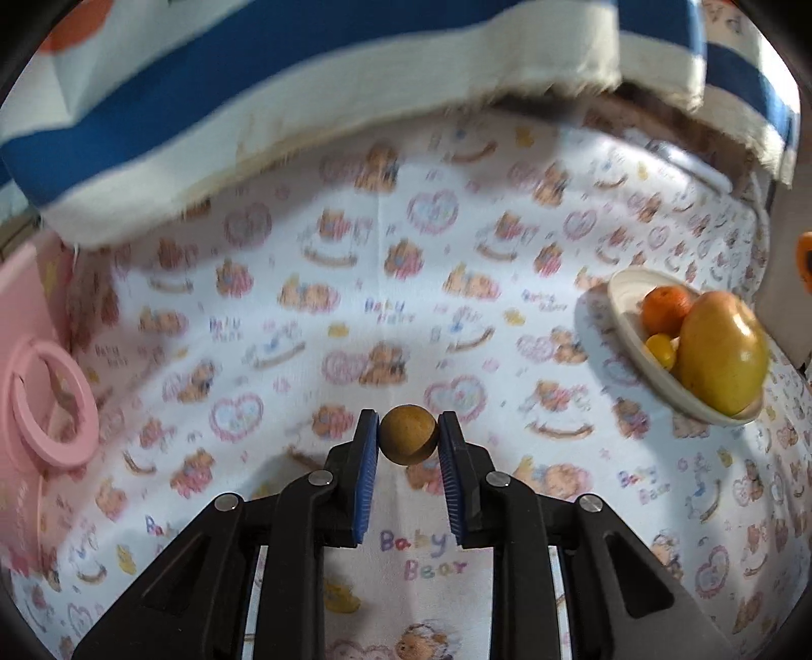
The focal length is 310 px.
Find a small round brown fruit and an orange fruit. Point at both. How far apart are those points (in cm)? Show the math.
Small round brown fruit: at (409, 443), depth ≈ 10.3 cm
Orange fruit: at (665, 308), depth ≈ 18.1 cm
Offset across the image ≈ 21.3 cm
Depth offset = 18.1 - 10.3 = 7.8 cm
Straight-line distance = sqrt(offset across the image^2 + depth offset^2) = sqrt(21.3^2 + 7.8^2) = 22.7 cm
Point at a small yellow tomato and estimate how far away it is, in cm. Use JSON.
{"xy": [661, 351], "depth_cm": 16.5}
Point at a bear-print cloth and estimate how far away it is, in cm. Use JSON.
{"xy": [305, 330], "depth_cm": 21.7}
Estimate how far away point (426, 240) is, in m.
0.221
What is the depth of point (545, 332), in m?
0.216
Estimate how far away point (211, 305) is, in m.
0.211
